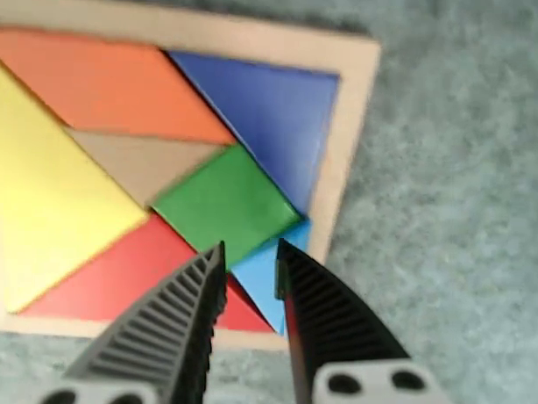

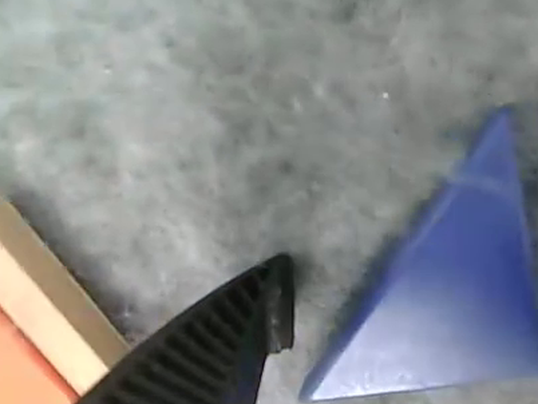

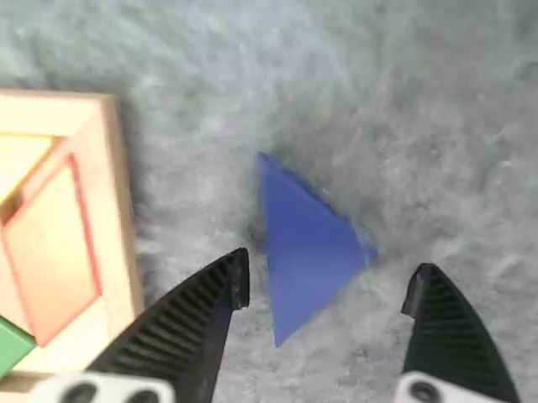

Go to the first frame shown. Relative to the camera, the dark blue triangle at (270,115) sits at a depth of 11.3 cm.
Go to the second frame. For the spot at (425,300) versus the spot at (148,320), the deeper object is the spot at (148,320).
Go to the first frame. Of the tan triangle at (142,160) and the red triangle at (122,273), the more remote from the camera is the red triangle.
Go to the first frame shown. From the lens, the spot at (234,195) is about 12.4 cm away.
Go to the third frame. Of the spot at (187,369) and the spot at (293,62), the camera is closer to the spot at (187,369).
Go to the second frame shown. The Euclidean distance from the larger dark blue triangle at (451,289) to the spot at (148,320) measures 6.3 cm.
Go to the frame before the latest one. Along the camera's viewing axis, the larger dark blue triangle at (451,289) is 10.9 cm out.
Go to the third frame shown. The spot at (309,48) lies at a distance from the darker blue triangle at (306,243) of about 5.5 cm.
